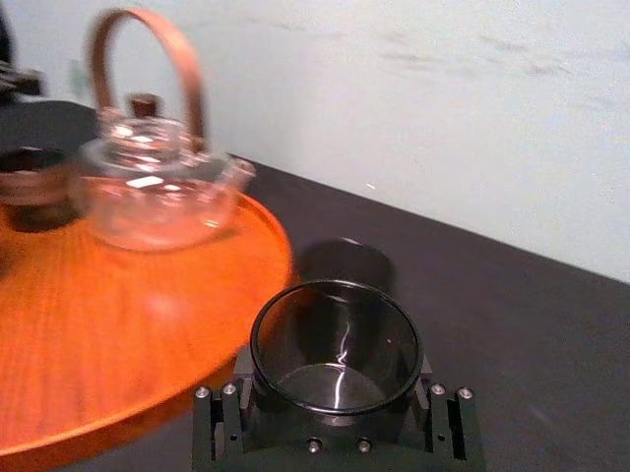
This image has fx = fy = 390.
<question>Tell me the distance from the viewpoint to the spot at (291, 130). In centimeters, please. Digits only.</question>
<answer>51.4</answer>
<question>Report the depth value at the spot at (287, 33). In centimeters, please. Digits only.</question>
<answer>46.1</answer>
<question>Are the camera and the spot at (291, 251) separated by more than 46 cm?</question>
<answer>Nope.</answer>
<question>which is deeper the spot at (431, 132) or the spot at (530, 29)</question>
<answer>spot at (431, 132)</answer>
